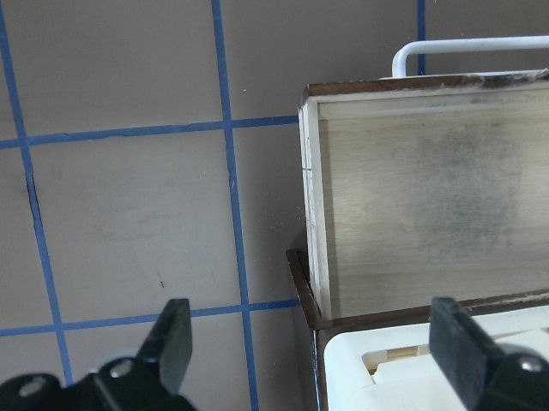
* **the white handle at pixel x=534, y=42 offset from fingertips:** right by 20 centimeters, up by 14 centimeters, forward by 23 centimeters
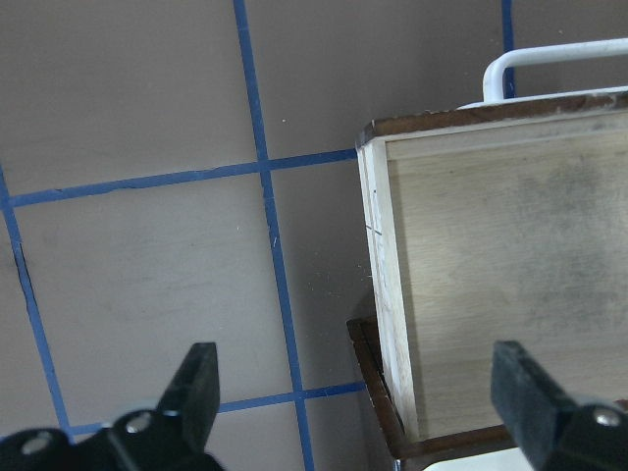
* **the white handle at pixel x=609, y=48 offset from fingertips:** right by 17 centimeters, up by 13 centimeters, forward by 16 centimeters
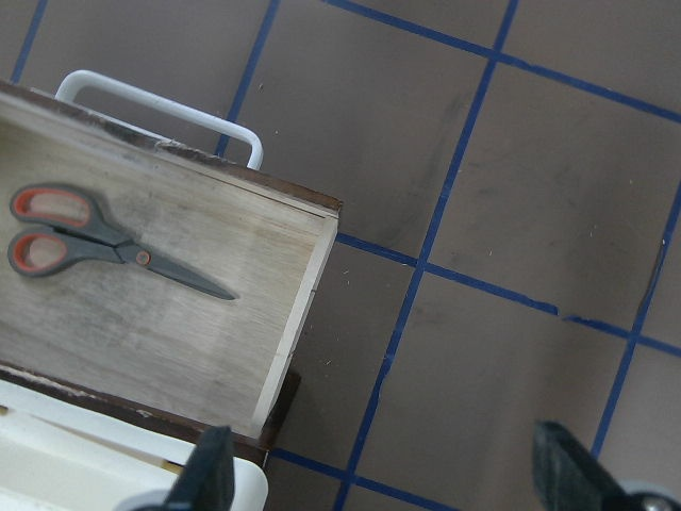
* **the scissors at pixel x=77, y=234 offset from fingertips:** left by 23 centimeters, up by 5 centimeters, forward by 25 centimeters
